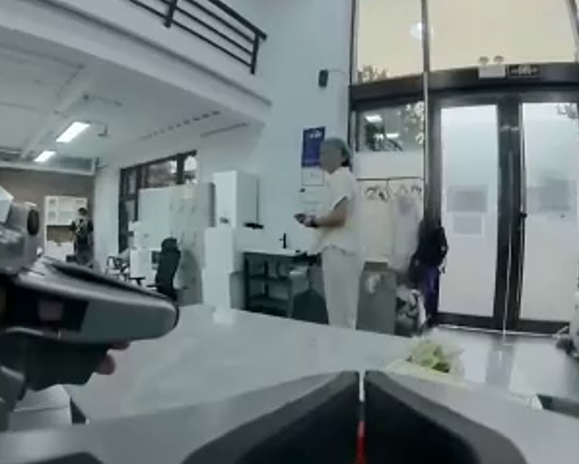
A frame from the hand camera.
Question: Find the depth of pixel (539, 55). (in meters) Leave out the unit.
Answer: 2.01

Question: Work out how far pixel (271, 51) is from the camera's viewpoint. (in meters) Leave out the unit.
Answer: 3.61

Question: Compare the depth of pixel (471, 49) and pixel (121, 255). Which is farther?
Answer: pixel (121, 255)

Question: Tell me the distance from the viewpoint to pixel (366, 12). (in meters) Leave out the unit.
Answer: 3.14

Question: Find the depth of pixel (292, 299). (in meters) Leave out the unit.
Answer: 2.54

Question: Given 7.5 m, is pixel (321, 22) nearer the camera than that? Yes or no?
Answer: yes

